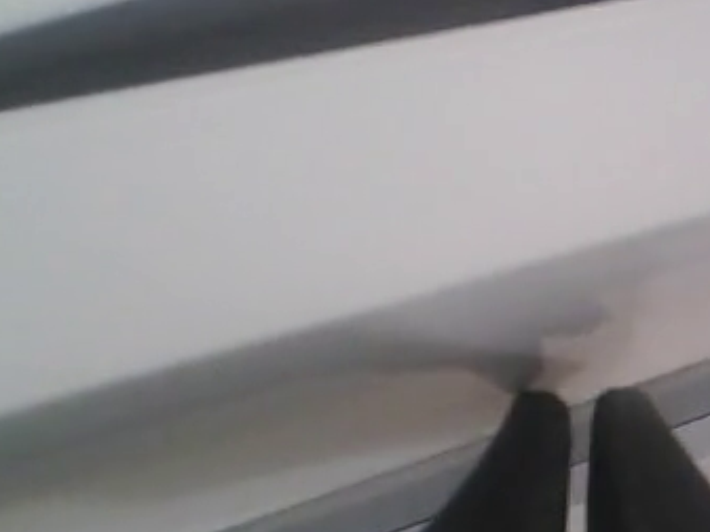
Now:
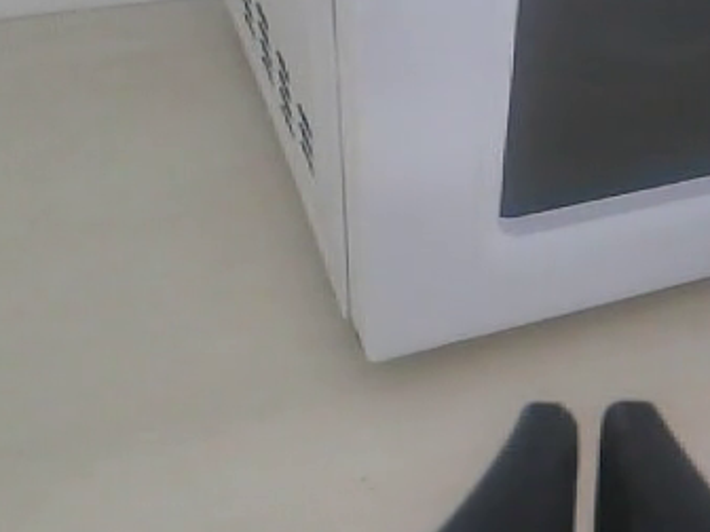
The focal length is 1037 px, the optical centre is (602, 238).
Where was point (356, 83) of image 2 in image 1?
out of view
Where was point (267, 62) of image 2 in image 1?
out of view
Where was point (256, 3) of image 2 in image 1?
out of view
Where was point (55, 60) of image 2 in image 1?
out of view
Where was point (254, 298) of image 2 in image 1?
out of view
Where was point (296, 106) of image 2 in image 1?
out of view
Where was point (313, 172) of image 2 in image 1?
out of view
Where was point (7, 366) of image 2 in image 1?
out of view
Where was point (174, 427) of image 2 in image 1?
out of view
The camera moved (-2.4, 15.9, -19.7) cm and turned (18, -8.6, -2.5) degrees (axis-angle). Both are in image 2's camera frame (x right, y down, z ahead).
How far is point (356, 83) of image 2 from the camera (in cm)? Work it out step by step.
Same point in image 1: out of view, so can't triangulate
Estimated depth ~ 33.3 cm
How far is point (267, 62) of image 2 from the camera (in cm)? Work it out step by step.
Same point in image 1: out of view, so can't triangulate
Estimated depth ~ 48.0 cm
